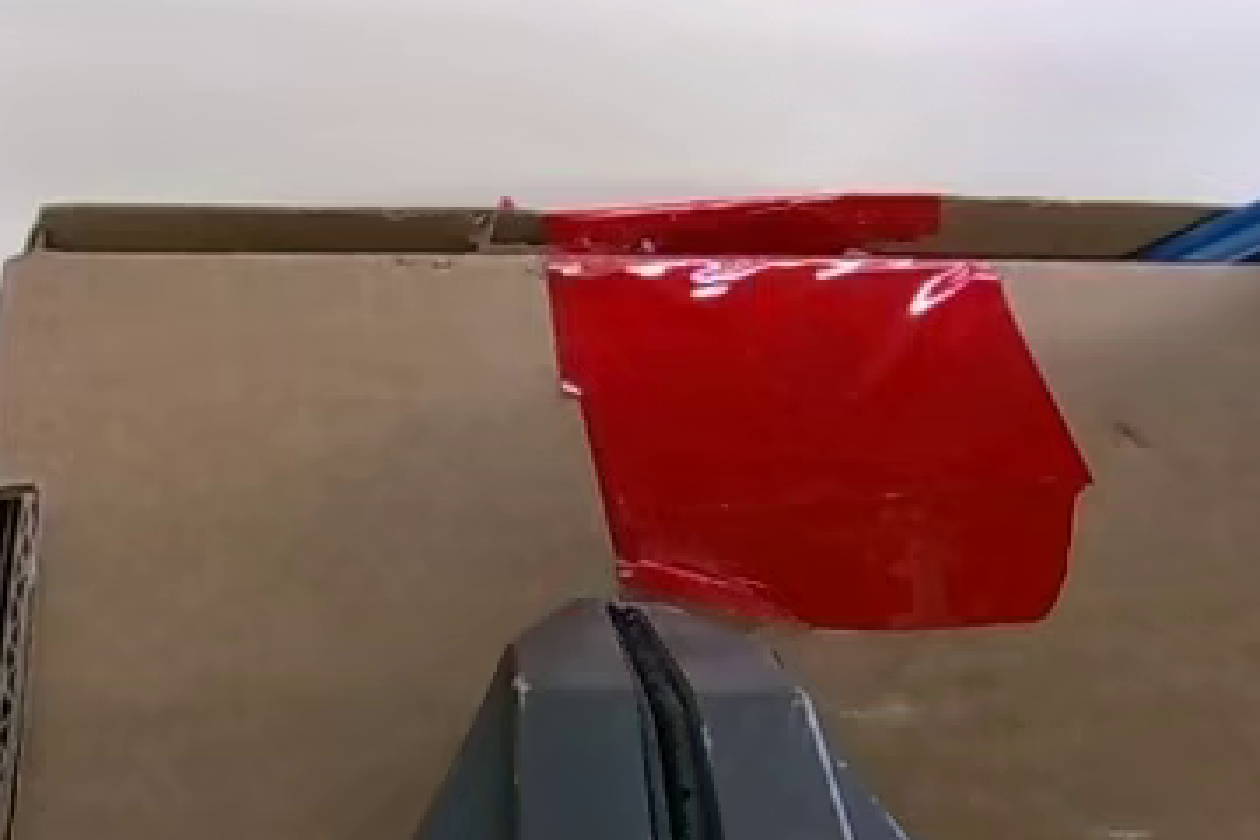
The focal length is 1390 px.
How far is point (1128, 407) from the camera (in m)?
0.124
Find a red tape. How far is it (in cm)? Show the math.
Pixel: (838, 446)
Edges: (593, 442), (1072, 442)
Apparent size = 1072 − 593 = 479 px
Physical size ≈ 4.3 cm
Distance from the camera = focal length × physical size / apparent size = 1390 × 4.3 / 479 = 12.5 cm
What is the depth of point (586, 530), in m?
0.111
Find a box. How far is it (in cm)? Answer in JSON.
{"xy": [1233, 656], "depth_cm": 11.0}
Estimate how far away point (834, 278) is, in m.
0.130
